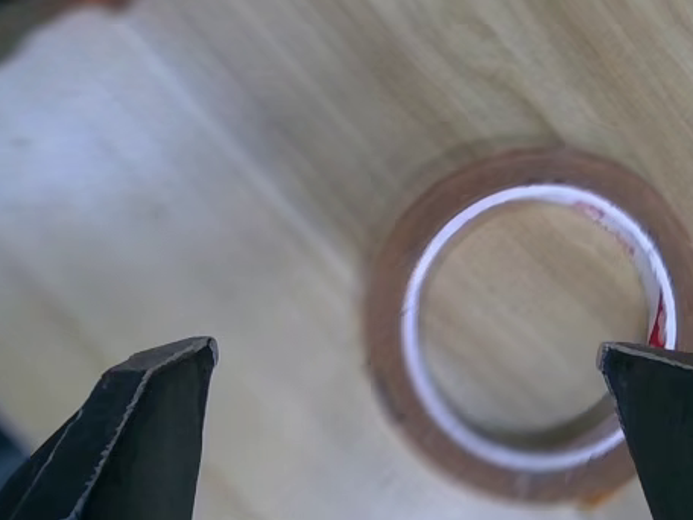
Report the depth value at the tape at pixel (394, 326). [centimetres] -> I'd estimate 17.3 centimetres.
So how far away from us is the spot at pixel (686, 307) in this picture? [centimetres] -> Its depth is about 18.1 centimetres.
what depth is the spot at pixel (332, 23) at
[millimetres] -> Approximately 176 millimetres.
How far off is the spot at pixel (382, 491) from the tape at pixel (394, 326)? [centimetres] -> approx 4.8 centimetres
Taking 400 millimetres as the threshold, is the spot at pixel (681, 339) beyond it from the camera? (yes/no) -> no
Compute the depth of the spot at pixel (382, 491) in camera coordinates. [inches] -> 6.6 inches or so.
